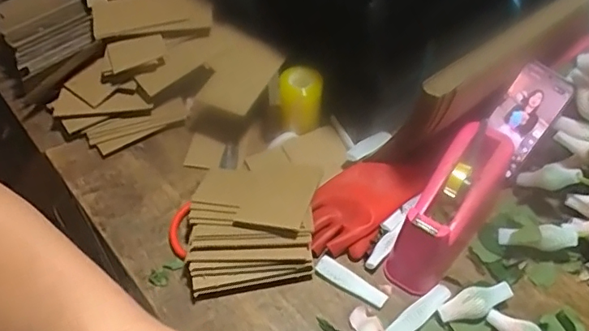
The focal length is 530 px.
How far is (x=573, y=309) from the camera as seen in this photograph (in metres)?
0.608

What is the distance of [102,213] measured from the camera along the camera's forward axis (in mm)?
694

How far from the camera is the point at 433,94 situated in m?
0.558

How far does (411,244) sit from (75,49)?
1.792 feet

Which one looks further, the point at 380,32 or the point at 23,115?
the point at 23,115

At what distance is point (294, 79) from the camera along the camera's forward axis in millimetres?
719

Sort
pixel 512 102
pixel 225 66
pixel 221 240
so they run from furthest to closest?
1. pixel 225 66
2. pixel 512 102
3. pixel 221 240

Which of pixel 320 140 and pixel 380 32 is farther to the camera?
pixel 320 140

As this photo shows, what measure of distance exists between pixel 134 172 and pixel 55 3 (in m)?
0.326

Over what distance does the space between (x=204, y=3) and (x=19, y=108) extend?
323 millimetres

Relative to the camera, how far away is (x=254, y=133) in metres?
0.757

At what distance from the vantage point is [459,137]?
2.096 ft

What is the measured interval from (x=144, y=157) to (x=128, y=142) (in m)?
0.039

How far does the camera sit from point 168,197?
0.706 meters

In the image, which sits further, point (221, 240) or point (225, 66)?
point (225, 66)

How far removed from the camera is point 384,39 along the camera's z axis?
0.643 m

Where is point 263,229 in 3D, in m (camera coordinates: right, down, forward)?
(-0.036, 0.075, 0.619)

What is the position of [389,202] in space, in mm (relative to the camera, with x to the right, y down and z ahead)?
(118, 46, 662)

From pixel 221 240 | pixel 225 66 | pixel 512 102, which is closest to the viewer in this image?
pixel 221 240

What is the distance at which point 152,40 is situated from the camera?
774 millimetres

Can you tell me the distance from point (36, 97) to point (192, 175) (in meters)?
0.276

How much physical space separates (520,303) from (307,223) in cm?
26.1

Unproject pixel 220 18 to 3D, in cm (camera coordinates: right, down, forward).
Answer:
(-10.6, -21.1, 76.4)
